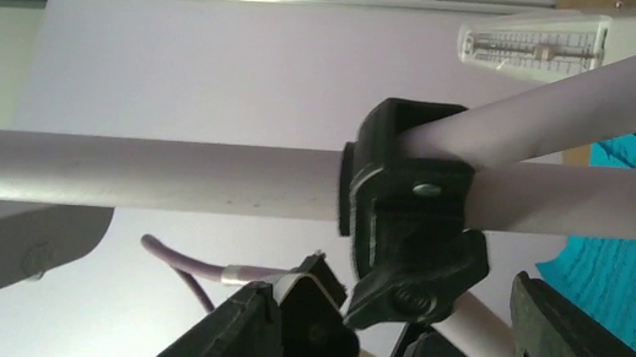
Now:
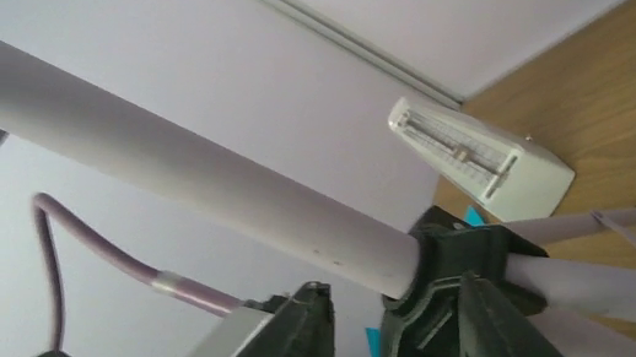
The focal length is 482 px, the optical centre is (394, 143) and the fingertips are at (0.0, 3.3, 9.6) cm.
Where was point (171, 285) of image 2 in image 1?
[234, 276]
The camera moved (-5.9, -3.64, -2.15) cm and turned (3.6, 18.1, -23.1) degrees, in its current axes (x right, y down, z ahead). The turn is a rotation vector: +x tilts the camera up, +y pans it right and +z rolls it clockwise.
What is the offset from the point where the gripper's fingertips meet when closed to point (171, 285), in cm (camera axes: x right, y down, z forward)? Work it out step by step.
Match in image 1: (234, 276)
Lens distortion: small
Without the rotation = (234, 276) rotated by (-3.6, -18.1, 23.1) degrees = (-22, 214)
Parallax in x = -22 - 171 = -193 px
Pixels from centre = -22 - 394 = -416 px
Depth = (focal length * move right - pixels from centre * move ahead) / parallax = (482 * (-5.9) - (-416) * (-2.15)) / (-193) = (-2843.8 - 894.4) / (-193) = -3738.2 / (-193) = 19.4 cm
Right of the camera = (x - centre x) * depth / focal length = (171 - 394) * 19.4 / 482 = -9.0 cm
Down from the camera = (y - centre y) * depth / focal length = (285 - 143) * 19.4 / 482 = 5.7 cm
Offset = (right, down, depth) - fingertips = (-9.0, 5.7, 19.4) - (0.0, 3.3, 9.6) = (-9.0, 2.4, 9.8) cm
Between the fingers? no
